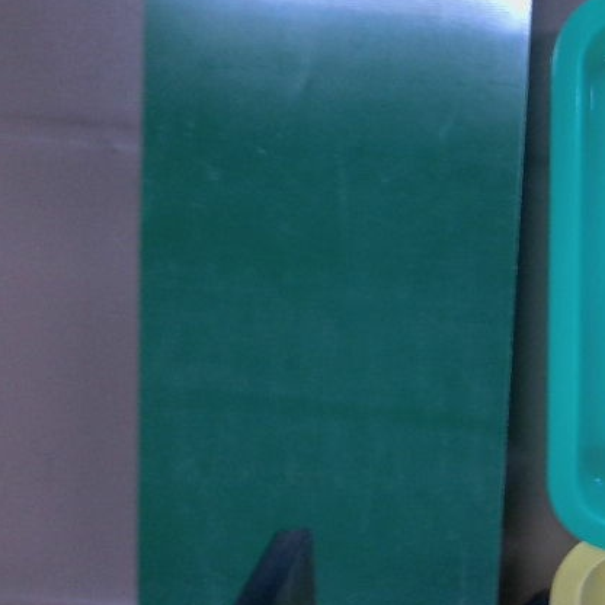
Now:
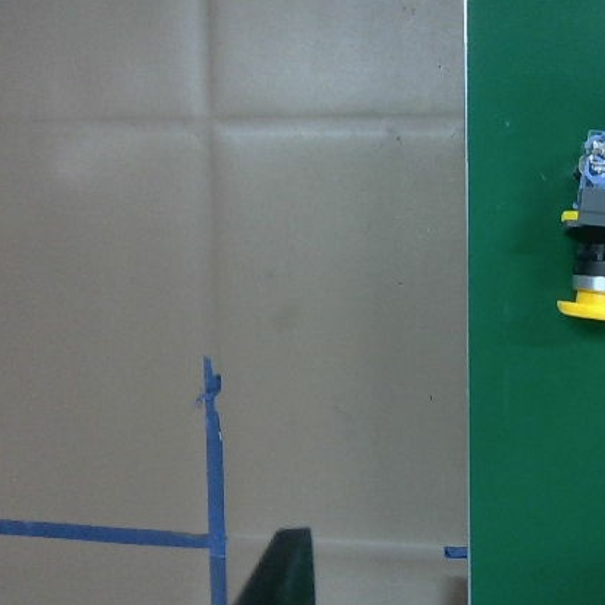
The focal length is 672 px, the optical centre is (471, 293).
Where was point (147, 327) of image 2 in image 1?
out of view
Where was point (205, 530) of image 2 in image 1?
out of view
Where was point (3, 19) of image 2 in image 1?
out of view
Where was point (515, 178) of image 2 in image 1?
[199, 213]
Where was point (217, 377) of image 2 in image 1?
out of view
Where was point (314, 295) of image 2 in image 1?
[11, 324]
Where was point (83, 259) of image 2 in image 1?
out of view
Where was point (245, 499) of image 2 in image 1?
out of view
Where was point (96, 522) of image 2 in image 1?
out of view
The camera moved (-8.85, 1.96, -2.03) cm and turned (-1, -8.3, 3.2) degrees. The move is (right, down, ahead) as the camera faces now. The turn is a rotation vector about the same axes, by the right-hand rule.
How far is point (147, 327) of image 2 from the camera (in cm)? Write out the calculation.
Match in image 1: out of view, so can't triangulate
Estimated depth ~ 39.7 cm
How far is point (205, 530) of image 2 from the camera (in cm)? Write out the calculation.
Match in image 1: out of view, so can't triangulate
Estimated depth ~ 40.5 cm
